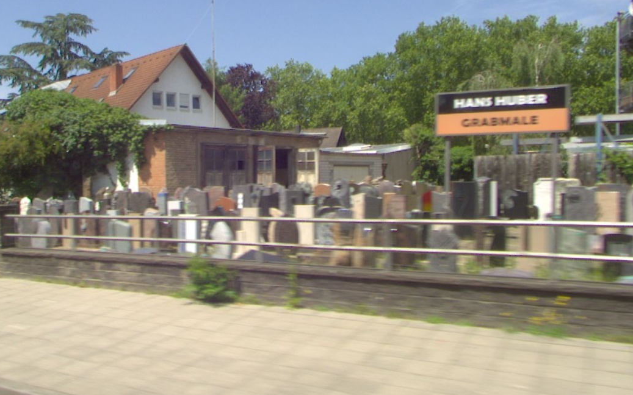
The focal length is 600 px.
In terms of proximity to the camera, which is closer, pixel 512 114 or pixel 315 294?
pixel 315 294

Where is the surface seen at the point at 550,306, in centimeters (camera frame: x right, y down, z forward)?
(198, 91, 561)

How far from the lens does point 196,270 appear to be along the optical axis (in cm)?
684

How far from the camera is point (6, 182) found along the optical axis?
2229 centimetres

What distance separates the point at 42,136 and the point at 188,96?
26.0 meters

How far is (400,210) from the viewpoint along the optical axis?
12.2 meters

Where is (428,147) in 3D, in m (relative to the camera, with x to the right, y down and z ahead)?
(8.24, -3.67, 47.60)

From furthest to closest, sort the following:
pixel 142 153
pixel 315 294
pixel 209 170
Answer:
pixel 209 170 > pixel 142 153 > pixel 315 294

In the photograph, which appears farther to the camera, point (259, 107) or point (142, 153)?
point (259, 107)

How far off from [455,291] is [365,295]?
858 mm

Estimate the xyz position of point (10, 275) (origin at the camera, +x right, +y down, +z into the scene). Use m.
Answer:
(-4.55, 1.13, 8.32)

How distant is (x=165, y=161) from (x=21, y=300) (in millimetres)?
15145

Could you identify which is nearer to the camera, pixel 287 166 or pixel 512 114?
pixel 512 114

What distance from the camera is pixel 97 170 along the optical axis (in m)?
22.4

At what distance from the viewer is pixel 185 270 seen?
696 centimetres

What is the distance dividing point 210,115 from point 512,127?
3710 centimetres

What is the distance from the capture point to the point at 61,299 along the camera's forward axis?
6908mm

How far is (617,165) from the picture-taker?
57.1 feet

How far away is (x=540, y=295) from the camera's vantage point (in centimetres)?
565

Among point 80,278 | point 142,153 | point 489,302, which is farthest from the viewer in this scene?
point 142,153

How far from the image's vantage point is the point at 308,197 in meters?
14.7

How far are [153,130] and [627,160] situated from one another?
1467 cm

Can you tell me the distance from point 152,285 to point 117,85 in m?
40.9
